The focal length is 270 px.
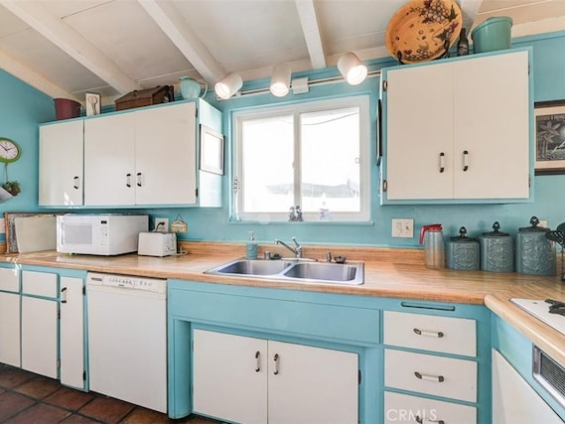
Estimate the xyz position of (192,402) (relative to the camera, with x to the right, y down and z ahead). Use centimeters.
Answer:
(-53, 111, 156)

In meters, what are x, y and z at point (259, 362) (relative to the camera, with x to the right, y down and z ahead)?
(-0.12, 0.79, 1.41)

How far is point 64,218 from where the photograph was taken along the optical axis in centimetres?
208

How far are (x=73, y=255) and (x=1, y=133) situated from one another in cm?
119

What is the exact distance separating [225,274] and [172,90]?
5.14ft

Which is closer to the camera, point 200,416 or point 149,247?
point 200,416

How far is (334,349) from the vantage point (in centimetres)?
132

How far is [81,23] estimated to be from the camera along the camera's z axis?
182cm

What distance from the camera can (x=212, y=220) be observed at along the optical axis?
2223mm

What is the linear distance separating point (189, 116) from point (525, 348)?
81.3 inches

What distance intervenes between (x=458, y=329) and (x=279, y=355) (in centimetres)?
82

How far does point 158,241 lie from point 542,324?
6.93 feet

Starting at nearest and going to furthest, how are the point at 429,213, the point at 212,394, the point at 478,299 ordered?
the point at 478,299, the point at 212,394, the point at 429,213

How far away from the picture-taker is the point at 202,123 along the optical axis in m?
1.91

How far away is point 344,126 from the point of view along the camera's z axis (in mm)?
1998

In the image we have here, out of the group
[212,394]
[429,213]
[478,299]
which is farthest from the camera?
[429,213]

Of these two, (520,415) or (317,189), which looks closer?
(520,415)

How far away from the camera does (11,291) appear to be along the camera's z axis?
1.95 metres

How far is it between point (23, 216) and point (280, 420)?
8.31 ft

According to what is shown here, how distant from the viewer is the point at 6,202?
2.18 metres

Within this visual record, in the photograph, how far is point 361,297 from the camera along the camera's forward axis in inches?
48.5

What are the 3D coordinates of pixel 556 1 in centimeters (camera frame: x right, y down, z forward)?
(147, -113, 149)
